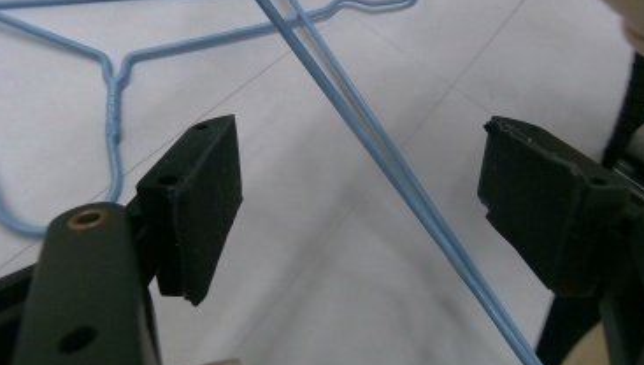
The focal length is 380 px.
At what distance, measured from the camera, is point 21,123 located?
182 mm

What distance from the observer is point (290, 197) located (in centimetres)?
19.1

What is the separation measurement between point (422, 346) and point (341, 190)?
83 mm

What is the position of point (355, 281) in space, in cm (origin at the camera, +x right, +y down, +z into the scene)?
(1.6, 4.6, 17.7)

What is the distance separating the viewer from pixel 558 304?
0.626ft

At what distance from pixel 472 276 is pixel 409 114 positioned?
10.1cm

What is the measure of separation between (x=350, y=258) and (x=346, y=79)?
113 mm

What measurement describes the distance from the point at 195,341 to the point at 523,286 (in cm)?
15.9

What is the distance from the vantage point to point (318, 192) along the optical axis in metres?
0.20

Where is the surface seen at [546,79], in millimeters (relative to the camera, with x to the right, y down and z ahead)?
(167, -76, 273)

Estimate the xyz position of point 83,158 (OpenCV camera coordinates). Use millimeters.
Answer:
(-111, -11, 180)

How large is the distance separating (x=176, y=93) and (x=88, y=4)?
0.269 feet

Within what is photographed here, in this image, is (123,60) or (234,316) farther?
(123,60)

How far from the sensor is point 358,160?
0.21 metres

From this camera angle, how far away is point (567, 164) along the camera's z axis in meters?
0.08

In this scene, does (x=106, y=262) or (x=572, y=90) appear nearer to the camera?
(x=106, y=262)

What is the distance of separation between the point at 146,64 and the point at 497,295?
0.729ft

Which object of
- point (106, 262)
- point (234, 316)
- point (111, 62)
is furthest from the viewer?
point (111, 62)

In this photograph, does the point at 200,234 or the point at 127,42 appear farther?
the point at 127,42

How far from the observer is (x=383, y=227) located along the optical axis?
0.633ft

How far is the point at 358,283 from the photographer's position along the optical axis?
0.18m

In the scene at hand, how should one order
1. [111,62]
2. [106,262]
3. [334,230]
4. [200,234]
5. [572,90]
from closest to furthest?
[106,262] < [200,234] < [334,230] < [111,62] < [572,90]

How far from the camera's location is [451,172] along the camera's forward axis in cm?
21.8
